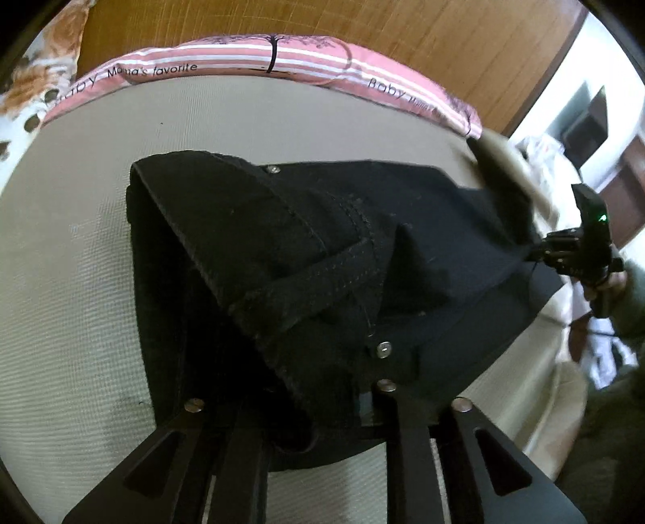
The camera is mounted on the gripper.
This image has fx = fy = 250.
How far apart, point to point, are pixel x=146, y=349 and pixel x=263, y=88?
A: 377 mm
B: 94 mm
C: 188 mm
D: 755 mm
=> A
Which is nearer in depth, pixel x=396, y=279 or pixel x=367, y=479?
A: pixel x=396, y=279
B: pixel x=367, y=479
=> B
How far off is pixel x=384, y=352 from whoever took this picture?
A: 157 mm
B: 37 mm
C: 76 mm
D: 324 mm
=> A
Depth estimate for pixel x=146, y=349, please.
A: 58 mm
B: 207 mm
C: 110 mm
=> C
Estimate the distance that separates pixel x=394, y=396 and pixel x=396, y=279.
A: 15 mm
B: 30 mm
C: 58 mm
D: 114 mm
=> D
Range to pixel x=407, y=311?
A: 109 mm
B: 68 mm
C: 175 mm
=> C
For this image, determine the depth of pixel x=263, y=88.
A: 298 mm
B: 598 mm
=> A
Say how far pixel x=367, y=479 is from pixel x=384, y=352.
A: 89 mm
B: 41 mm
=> A
